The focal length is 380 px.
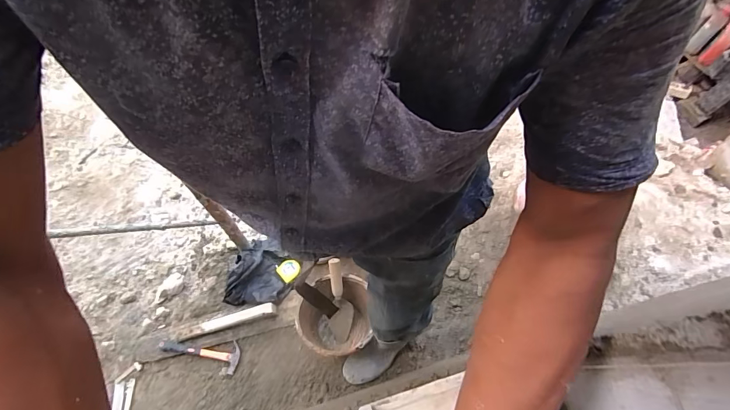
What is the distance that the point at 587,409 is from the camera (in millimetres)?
361

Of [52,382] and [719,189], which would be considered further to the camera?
[719,189]

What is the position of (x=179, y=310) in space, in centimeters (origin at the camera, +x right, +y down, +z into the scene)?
(-64.7, 37.0, 134.1)

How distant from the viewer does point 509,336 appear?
0.290 m

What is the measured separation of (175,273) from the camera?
4.574ft

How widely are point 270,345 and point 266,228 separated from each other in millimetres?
960

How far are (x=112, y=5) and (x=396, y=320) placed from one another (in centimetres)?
63.5

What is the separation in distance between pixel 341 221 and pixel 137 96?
20.0cm

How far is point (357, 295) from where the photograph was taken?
1.329 meters

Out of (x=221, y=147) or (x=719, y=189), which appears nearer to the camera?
(x=221, y=147)

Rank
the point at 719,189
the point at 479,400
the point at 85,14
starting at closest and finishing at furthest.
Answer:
the point at 85,14
the point at 479,400
the point at 719,189

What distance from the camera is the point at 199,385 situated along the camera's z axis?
4.023ft

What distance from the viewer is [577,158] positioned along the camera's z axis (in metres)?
0.241

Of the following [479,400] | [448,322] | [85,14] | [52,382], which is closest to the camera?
[85,14]

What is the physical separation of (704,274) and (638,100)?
155.9cm

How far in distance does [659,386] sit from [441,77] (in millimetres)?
264

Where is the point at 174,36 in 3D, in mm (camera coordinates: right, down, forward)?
(-95, -84, 191)

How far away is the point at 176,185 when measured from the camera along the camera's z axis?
5.153 feet

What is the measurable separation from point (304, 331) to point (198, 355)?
16.28 inches

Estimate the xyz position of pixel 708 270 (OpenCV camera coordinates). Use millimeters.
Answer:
(1217, 233, 1360)

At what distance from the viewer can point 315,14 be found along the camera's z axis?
7.34 inches

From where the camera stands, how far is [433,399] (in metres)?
0.422

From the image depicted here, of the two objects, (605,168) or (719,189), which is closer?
(605,168)
